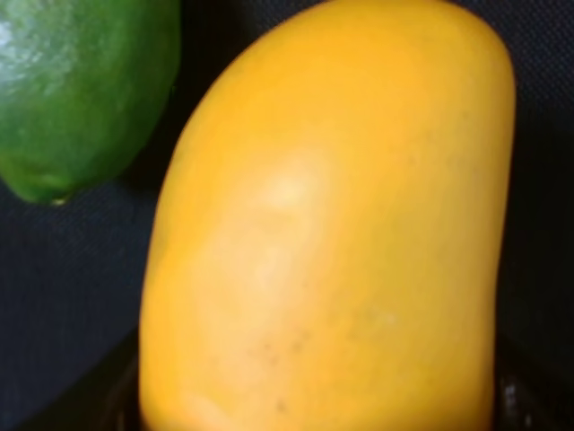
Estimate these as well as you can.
> Less than 11cm between the lens and the spot at (x=313, y=371)?
yes
> Less than 30cm between the lens and the spot at (x=285, y=18)?
yes
> Less than 11cm between the lens and the spot at (x=339, y=337)?
yes
> Less than 10cm between the lens and the spot at (x=34, y=241)?
no
> Less than 36cm between the lens and the spot at (x=87, y=86)?
yes
> Less than 30cm between the lens and the spot at (x=544, y=171)?
yes
> what's the real distance the spot at (x=339, y=337) to the spot at (x=313, y=371)
Taking depth into account, the spot at (x=339, y=337) and the spot at (x=313, y=371) are 0.5cm apart.
